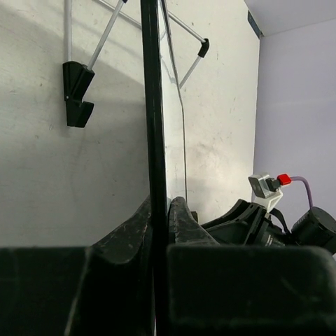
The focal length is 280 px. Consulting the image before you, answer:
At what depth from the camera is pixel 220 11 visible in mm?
637

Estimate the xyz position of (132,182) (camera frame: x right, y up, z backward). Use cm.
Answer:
(-5.2, -2.2, -40.6)

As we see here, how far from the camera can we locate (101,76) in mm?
359

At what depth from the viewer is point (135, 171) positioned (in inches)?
16.20

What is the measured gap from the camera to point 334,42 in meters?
0.779

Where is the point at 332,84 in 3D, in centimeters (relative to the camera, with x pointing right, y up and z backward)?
(47.2, 24.0, -76.9)

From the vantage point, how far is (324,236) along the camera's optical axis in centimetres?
41.3

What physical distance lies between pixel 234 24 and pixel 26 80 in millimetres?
592

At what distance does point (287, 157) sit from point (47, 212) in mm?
717

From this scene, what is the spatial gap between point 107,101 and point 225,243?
28.3 cm

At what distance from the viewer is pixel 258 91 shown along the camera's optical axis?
0.896m

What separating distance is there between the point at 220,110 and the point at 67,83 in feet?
1.333

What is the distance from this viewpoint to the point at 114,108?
14.81 inches

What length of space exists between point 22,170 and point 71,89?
0.327 feet

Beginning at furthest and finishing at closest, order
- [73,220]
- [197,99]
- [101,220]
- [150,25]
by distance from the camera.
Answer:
[197,99] → [101,220] → [73,220] → [150,25]

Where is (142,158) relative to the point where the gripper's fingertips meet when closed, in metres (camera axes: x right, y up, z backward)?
(-0.038, 0.033, -0.274)

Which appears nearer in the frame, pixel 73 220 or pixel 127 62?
pixel 73 220

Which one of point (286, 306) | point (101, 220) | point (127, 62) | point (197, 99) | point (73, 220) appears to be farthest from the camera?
point (197, 99)

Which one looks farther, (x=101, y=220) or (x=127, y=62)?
(x=127, y=62)

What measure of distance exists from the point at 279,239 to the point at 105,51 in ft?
1.295

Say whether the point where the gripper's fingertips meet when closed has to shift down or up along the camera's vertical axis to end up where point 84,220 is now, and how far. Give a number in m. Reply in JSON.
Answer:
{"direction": "down", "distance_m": 0.046}

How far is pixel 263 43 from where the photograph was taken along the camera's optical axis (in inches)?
35.76

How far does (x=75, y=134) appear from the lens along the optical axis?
328 millimetres

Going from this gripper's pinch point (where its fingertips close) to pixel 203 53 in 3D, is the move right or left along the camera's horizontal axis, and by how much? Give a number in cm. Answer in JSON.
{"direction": "right", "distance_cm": 5.1}

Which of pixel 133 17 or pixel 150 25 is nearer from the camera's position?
pixel 150 25

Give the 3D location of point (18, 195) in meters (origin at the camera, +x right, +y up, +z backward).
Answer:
(-0.149, -0.027, -0.277)

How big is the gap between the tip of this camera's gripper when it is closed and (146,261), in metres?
0.070
